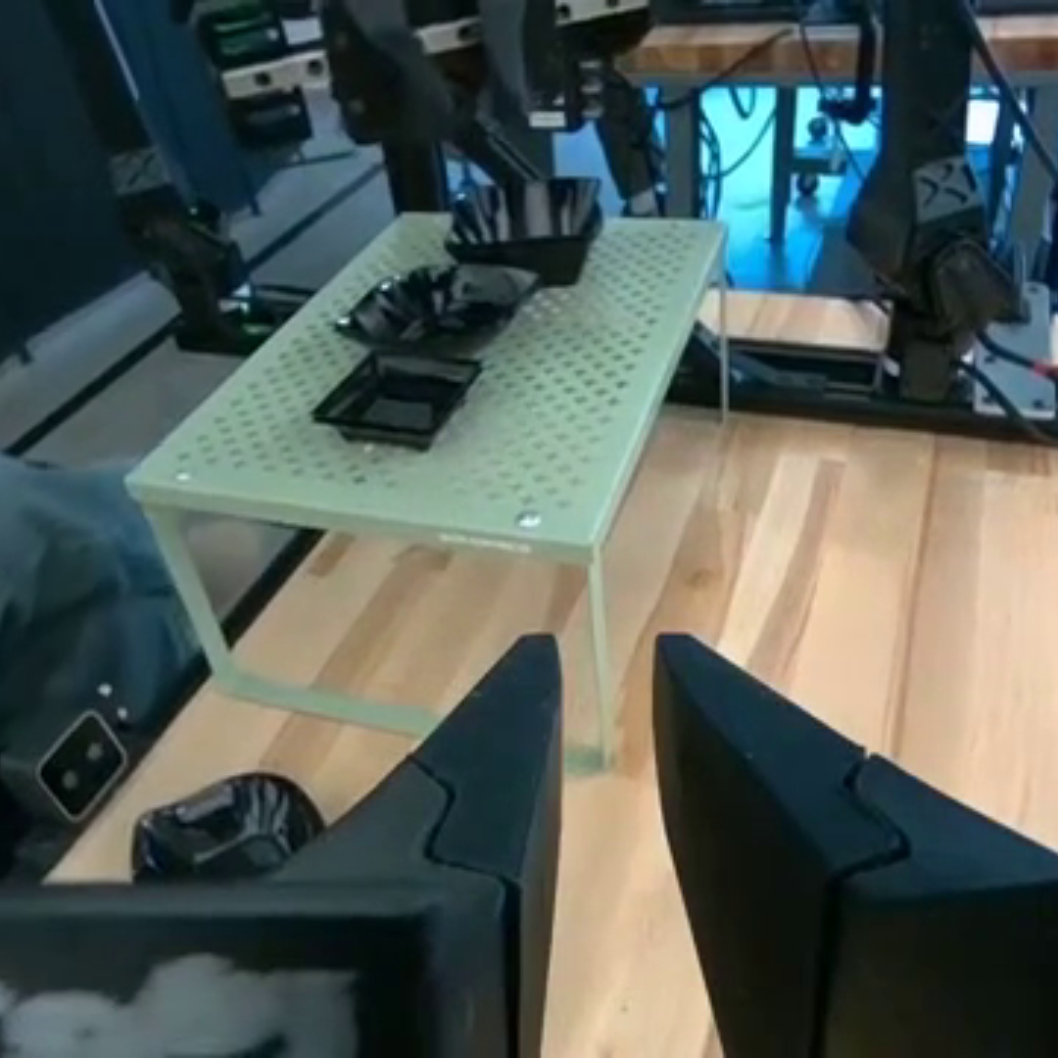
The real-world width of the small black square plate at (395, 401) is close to 6.3 centimeters.
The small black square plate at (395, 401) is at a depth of 45.0 centimeters.
